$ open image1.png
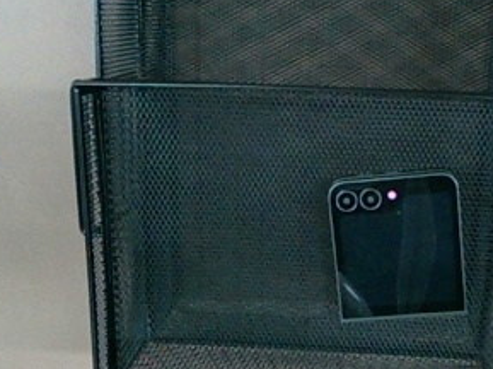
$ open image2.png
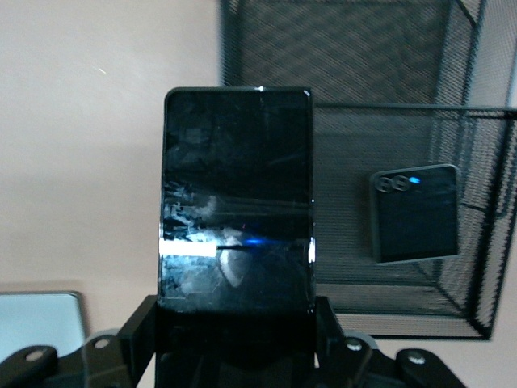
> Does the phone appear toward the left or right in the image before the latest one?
right
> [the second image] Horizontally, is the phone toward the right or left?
right
